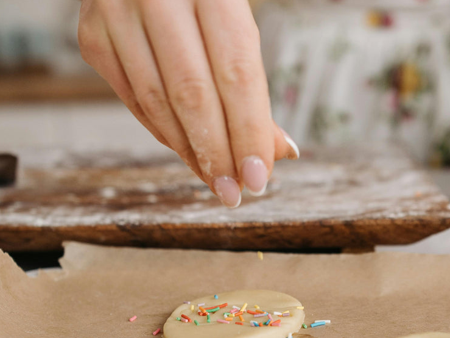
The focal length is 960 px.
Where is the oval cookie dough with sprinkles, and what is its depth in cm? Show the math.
Location: (232, 322)
Endpoints: (164, 335), (303, 310)
Size in pixels = sqrt((303 - 164)**2 + (335 - 310)**2) = 141 px
Actual size ~ 6.7 cm
Distance from the camera = focal length * actual size / size in pixels = 960 * 6.7 / 141 = 45.6 cm
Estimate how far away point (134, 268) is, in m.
0.523
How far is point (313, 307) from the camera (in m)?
0.489
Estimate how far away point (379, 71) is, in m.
0.836
